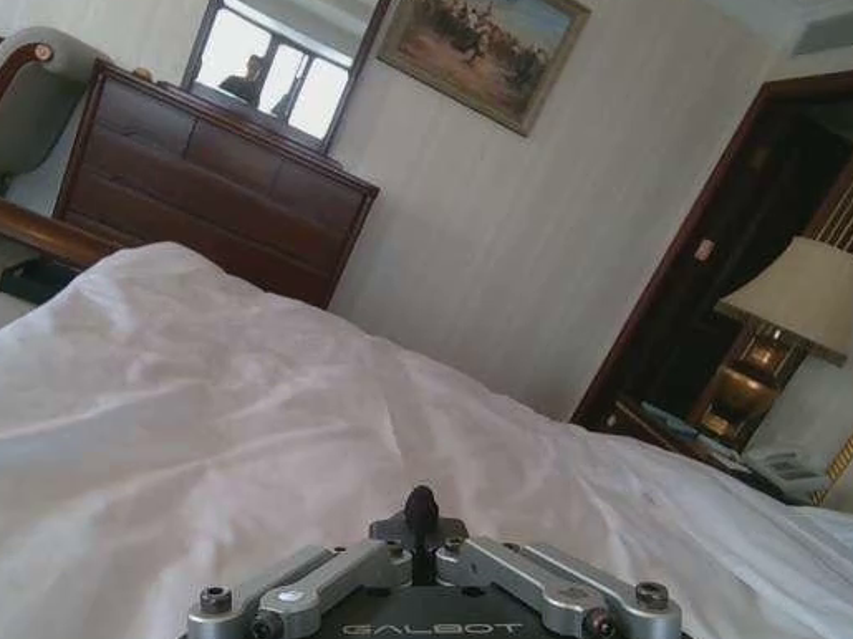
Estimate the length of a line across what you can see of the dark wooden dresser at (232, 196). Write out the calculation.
True span ≈ 113.4 cm
Edges: (76, 141), (355, 240)
Span in the image = √((355 − 76)² + (240 − 141)²) = 296 px
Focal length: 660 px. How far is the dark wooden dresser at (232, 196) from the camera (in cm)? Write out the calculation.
Distance from the camera = focal length × true span ÷ span in the image = 660 × 113.4 ÷ 296 = 252.9 cm
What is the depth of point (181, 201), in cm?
257.7
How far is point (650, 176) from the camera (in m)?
3.263
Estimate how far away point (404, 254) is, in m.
3.267
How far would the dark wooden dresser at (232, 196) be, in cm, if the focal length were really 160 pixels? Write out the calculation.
Distance from the camera = focal length × true span ÷ span in the image = 160 × 113.4 ÷ 296 = 61.3 cm
